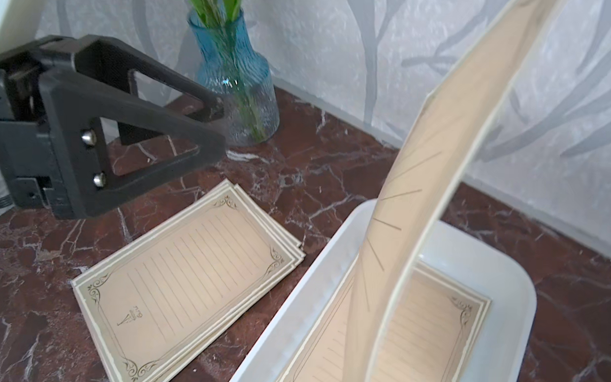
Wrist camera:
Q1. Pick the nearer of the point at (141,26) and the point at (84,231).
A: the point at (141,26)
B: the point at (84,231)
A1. B: the point at (84,231)

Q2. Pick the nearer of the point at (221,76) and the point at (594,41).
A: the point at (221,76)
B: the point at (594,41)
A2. B: the point at (594,41)

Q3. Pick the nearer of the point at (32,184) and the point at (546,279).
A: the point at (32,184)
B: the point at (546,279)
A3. A: the point at (32,184)

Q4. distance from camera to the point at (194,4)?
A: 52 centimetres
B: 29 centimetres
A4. A: 52 centimetres

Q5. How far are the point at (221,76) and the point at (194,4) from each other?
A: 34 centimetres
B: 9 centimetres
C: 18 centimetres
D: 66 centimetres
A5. B: 9 centimetres

